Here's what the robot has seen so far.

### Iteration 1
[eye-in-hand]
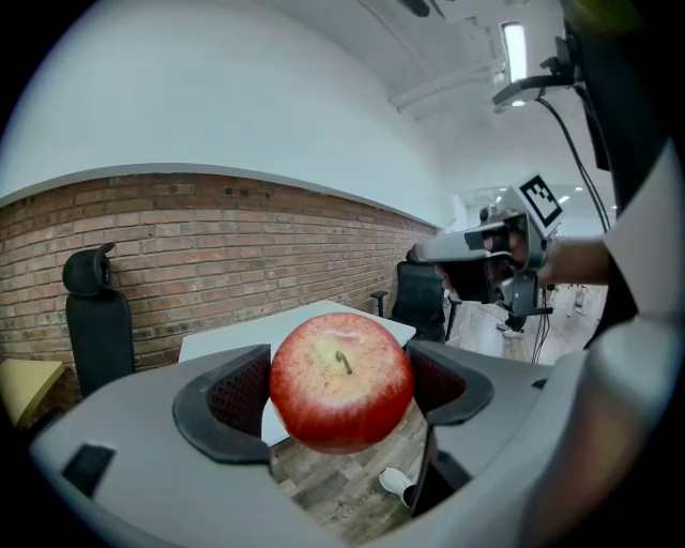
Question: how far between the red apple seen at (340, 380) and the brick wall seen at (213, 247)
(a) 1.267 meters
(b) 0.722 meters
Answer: b

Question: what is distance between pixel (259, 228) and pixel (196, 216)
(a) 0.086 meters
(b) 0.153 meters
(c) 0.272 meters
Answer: c


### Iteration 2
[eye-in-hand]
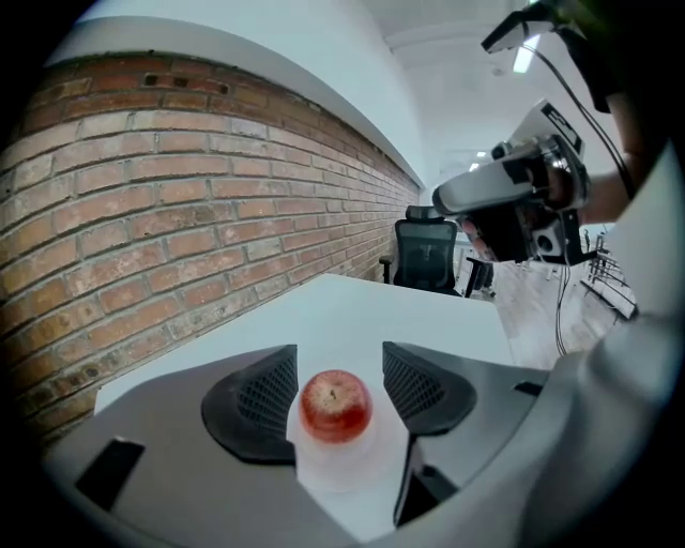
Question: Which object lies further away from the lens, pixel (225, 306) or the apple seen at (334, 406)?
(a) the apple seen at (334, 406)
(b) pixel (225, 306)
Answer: b

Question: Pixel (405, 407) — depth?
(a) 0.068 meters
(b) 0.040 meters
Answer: a

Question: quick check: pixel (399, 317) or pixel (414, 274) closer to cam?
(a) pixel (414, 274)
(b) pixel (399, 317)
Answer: b

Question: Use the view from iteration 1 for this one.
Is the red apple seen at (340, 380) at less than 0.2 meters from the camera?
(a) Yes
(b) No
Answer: a

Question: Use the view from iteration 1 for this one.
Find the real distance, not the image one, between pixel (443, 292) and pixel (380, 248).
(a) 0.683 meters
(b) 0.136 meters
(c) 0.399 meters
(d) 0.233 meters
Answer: a

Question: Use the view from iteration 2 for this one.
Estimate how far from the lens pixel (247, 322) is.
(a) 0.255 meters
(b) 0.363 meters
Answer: b

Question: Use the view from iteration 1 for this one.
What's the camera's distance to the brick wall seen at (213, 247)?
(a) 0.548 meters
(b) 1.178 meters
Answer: a

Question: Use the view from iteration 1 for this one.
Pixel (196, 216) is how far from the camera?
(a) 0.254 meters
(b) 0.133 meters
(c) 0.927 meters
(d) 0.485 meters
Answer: d

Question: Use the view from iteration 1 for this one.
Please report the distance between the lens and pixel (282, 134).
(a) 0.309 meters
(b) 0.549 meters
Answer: b

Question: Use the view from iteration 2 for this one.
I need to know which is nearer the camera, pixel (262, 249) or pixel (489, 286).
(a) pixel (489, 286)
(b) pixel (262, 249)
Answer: b

